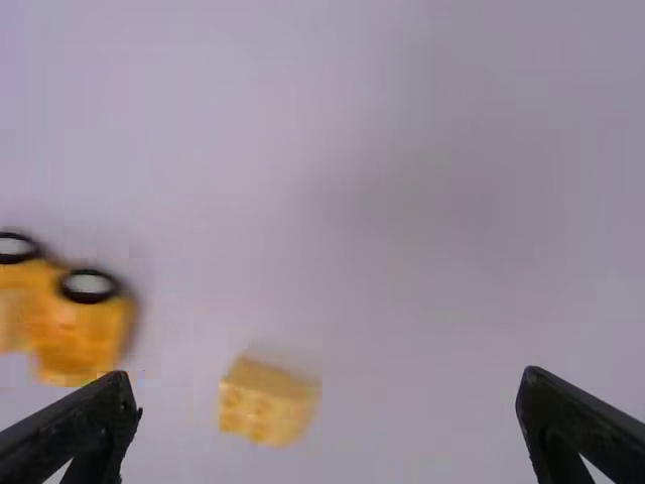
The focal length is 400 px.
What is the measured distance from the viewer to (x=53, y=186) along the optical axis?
0.683 ft

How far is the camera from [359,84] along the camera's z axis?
0.532 feet

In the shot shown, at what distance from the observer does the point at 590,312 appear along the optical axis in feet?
0.566

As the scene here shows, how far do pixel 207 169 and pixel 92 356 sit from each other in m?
0.119

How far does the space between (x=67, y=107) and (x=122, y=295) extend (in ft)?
0.322

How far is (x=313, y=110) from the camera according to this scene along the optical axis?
16.9 cm

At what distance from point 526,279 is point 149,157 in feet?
0.606

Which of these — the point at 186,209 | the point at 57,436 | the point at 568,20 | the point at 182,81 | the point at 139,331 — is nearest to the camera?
the point at 57,436

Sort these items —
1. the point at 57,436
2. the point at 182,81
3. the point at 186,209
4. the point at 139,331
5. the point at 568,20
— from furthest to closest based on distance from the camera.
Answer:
the point at 139,331 → the point at 186,209 → the point at 182,81 → the point at 568,20 → the point at 57,436

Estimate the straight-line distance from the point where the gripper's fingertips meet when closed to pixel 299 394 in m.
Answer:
0.119

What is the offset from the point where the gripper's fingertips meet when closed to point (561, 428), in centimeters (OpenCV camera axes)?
(4.6, 0.1, -1.8)

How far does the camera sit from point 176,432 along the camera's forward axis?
249mm

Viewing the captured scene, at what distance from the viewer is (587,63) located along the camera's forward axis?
5.67 inches

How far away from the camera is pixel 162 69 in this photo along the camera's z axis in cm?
17.6

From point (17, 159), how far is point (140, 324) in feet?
0.357

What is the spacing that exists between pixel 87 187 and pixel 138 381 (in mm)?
120

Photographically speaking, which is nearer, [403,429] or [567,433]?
[567,433]

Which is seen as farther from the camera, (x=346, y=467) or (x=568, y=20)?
(x=346, y=467)

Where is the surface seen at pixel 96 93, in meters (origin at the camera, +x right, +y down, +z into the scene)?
(-0.108, -0.073, 0.186)

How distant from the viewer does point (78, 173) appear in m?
0.203

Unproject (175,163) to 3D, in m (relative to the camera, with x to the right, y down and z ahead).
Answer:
(-0.071, -0.040, 0.190)

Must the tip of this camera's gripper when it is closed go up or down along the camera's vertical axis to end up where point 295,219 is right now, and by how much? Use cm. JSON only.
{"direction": "up", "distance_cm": 4.8}

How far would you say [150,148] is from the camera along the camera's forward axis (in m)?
0.190

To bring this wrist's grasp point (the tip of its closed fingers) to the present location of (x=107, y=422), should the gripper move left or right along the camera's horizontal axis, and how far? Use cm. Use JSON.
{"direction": "left", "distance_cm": 4.7}

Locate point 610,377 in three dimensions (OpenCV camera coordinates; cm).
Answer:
(13.2, 6.0, 18.0)

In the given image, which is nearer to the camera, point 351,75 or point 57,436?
point 57,436
